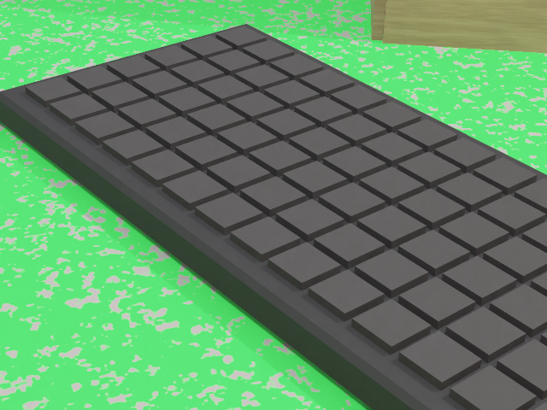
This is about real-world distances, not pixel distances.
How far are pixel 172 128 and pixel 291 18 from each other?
6.50 inches

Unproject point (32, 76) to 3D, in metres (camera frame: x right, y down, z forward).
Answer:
(-0.106, -0.057, 0.488)

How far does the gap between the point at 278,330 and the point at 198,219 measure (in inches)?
2.10

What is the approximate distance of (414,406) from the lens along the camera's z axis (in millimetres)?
292

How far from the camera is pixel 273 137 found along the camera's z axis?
0.41 meters

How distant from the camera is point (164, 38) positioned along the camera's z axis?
52.9 cm

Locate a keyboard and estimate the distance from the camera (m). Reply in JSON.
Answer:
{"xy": [318, 212], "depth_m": 0.366}

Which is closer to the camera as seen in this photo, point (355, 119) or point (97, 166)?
point (97, 166)

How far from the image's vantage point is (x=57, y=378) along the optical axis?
0.32 metres

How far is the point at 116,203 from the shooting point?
15.30 inches

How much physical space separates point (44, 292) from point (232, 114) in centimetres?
11.3

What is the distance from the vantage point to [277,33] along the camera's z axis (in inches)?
21.26

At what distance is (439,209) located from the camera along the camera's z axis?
1.216 ft

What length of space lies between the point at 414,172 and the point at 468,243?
0.05m

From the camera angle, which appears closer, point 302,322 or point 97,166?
point 302,322

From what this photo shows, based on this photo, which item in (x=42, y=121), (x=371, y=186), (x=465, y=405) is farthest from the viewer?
(x=42, y=121)

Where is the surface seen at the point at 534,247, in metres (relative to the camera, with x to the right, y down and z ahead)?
(0.083, 0.013, 0.353)

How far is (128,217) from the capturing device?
385 mm
